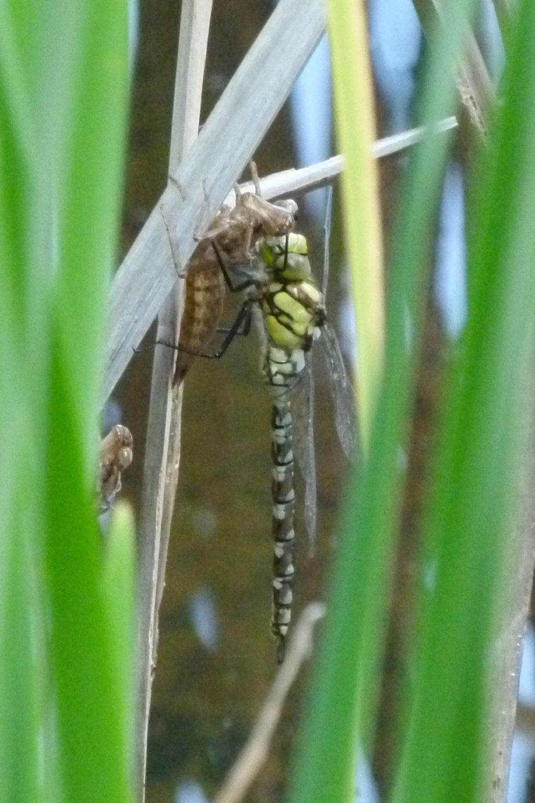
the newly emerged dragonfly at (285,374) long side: 2.9 in
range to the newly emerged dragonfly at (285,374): 9.0 in
